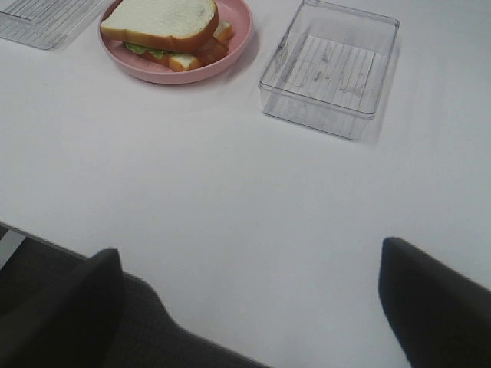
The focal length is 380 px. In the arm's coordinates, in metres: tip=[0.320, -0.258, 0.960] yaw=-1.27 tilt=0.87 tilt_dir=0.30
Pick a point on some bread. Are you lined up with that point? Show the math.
Bread: pixel (179, 26)
Going straight down, the gripper lands at: (236, 340)
Gap right in the image ~ -0.072 m
Gap up in the image ~ 0.351 m
Image right, in the arm's axes = (cos(yaw), sin(yaw)) = (cos(-1.27), sin(-1.27)) = (0.296, -0.955)
Image up, in the arm's axes = (-sin(yaw), cos(yaw)) = (0.955, 0.296)
Move = gap right * image right + gap up * image up = -0.072 * (0.296, -0.955) + 0.351 * (0.955, 0.296) = (0.314, 0.173) m
Goal = tip + move = (0.320, -0.258) + (0.314, 0.173) = (0.634, -0.085) m
Length of the move = sqrt(0.314**2 + 0.173**2) = 0.359 m
Lined up (within 0.02 m)? 0.359 >= 0.02, so no
